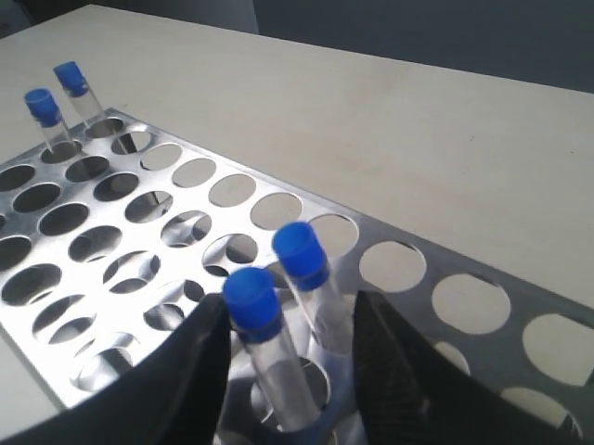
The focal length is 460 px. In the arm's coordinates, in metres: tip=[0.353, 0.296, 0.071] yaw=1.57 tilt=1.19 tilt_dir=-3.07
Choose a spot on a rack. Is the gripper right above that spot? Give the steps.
Rack: at (429, 279)
Going straight down, the gripper lands at: (303, 357)
Offset right in the picture ≈ 0.040 m
Offset up in the picture ≈ 0.023 m
Picture right, in the arm's axes = (cos(yaw), sin(yaw)) = (cos(1.57), sin(1.57)) = (0.001, 1.000)
Picture up, in the arm's axes = (-sin(yaw), cos(yaw)) = (-1.000, 0.001)
Move = offset right * picture right + offset up * picture up = 0.040 * (0.001, 1.000) + 0.023 * (-1.000, 0.001) = (-0.023, 0.040) m
Goal = tip + move = (0.353, 0.296) + (-0.023, 0.040) = (0.330, 0.336) m
Length of the move = sqrt((-0.023)^2 + 0.040^2) = 0.046 m
Lined up (within 0.02 m)? 0.046 >= 0.02, so no
